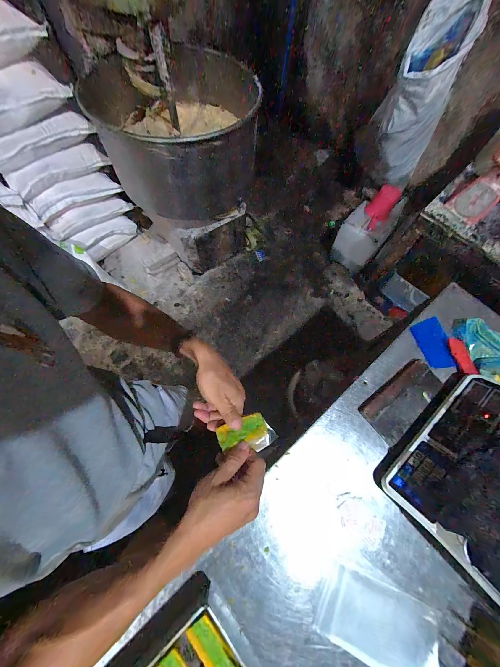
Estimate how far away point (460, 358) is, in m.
0.55
